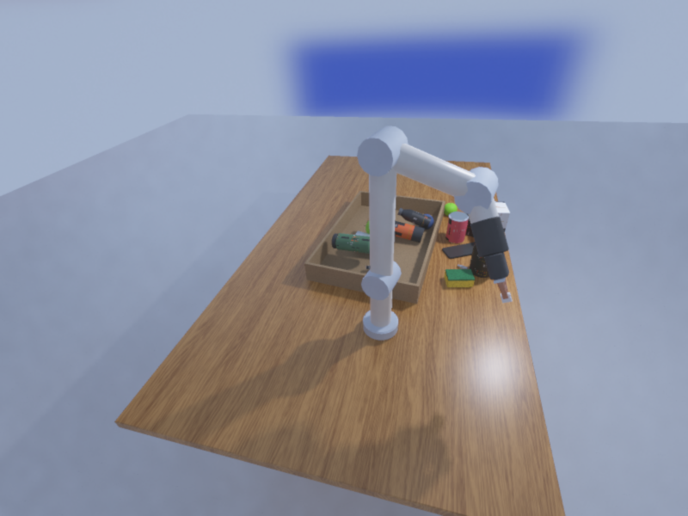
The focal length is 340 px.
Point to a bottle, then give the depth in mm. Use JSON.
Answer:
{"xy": [414, 218], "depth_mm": 1385}

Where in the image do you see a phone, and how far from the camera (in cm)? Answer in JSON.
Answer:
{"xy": [458, 250], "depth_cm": 133.0}

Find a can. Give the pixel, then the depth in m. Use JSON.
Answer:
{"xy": [457, 227], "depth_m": 1.334}

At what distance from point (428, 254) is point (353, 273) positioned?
0.283 meters

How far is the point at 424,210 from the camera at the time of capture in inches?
61.81

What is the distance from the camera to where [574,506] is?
122.5 cm

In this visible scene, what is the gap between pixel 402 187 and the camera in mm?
1828

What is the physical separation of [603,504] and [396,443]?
103.6 centimetres

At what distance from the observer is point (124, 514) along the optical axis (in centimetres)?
126.9

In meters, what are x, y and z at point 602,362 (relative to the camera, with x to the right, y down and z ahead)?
(1.272, 0.514, 1.691)

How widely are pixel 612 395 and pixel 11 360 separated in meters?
3.047

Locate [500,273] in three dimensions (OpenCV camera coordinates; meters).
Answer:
(0.334, 0.032, 0.734)

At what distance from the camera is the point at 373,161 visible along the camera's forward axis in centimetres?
70.0

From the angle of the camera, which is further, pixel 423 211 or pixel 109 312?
pixel 109 312

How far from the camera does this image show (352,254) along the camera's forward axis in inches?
53.30

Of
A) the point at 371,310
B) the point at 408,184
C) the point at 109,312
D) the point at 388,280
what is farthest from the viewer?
the point at 109,312

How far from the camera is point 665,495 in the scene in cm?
123.7

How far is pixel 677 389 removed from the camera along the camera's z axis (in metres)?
1.561

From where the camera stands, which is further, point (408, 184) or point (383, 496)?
point (408, 184)

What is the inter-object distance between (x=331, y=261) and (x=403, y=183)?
77.5cm

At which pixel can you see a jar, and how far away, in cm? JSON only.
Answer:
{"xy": [351, 242], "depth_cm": 124.9}
